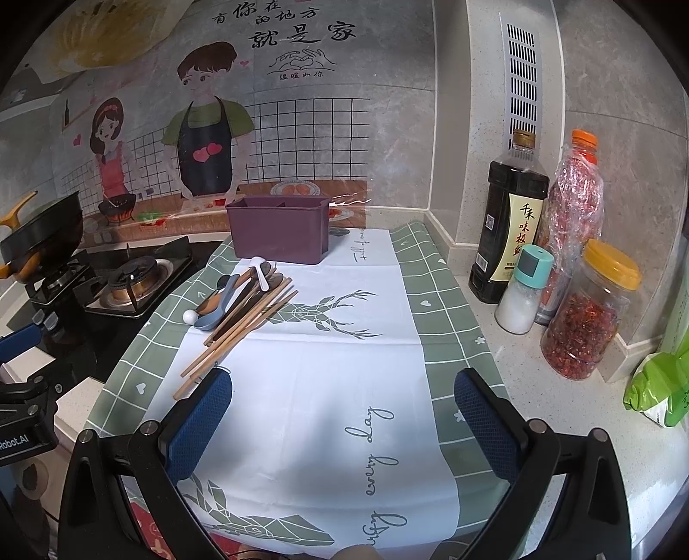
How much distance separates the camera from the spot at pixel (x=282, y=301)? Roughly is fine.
Approximately 372 mm

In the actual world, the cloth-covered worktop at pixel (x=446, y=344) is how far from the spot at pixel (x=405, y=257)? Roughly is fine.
Approximately 229 mm

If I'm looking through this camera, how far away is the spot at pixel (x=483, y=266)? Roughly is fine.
Approximately 361 mm

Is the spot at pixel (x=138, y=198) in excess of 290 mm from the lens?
Yes

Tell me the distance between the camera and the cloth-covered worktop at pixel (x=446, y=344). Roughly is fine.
Approximately 292 mm

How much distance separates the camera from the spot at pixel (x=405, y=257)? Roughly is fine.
Approximately 482 mm

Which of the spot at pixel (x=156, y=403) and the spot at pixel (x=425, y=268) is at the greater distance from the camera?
The spot at pixel (x=425, y=268)

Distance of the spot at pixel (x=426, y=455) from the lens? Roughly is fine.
Approximately 187 mm

